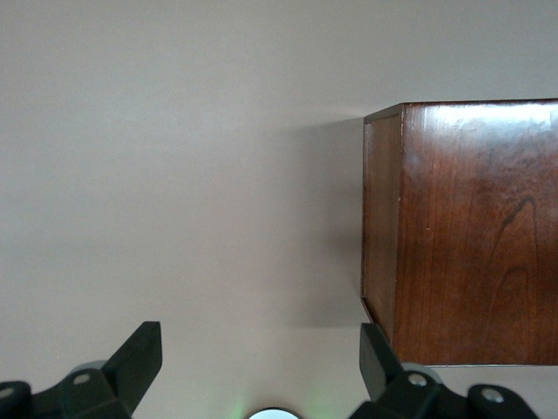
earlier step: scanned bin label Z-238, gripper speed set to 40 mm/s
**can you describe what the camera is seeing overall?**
a glossy reddish-brown wooden piece, like a box or cabinet, sits on the right against a plain pale background. two black gripper fingers come in from the bottom corners, and a bit of something white shows between them at the bottom edge.

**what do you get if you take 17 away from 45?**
45 minus 17 is 28.

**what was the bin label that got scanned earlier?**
the bin label was Z-238.

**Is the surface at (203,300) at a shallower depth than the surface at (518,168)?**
No.

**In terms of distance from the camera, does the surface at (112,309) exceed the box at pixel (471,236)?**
Yes.

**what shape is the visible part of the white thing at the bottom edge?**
a rounded dome

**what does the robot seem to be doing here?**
the gripper is open and empty near the wooden piece, but it's not clear what the task is.

